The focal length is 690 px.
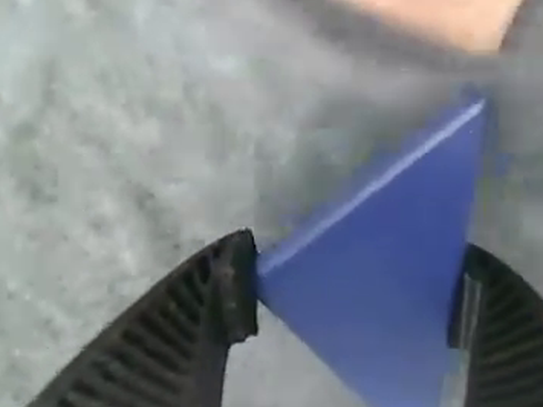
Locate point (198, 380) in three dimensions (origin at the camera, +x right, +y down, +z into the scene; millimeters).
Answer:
(-10, 23, 95)

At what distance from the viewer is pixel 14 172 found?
12.6 cm

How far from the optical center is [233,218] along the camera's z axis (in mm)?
126

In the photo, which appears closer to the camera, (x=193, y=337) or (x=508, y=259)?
(x=193, y=337)

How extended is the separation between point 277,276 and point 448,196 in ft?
0.101

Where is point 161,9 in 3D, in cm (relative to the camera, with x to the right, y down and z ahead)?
(-1.8, -3.1, 11.1)

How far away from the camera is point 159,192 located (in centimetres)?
12.5

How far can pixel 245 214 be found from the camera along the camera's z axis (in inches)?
4.95

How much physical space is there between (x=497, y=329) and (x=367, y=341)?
27 mm

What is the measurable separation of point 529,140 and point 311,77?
0.039m

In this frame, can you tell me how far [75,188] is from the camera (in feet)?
0.414

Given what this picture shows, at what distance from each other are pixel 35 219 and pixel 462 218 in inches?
2.97

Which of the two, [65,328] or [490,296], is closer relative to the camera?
[490,296]

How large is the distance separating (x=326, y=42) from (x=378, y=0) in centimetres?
1.4

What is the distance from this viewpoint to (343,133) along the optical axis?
0.118 m

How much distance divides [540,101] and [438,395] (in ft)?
0.185

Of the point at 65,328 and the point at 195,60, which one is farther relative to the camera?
the point at 65,328

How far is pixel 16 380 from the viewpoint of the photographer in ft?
0.478

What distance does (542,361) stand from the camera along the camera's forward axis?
0.095 m

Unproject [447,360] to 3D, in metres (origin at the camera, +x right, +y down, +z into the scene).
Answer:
(0.032, 0.028, 0.126)

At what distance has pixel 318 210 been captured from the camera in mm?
122
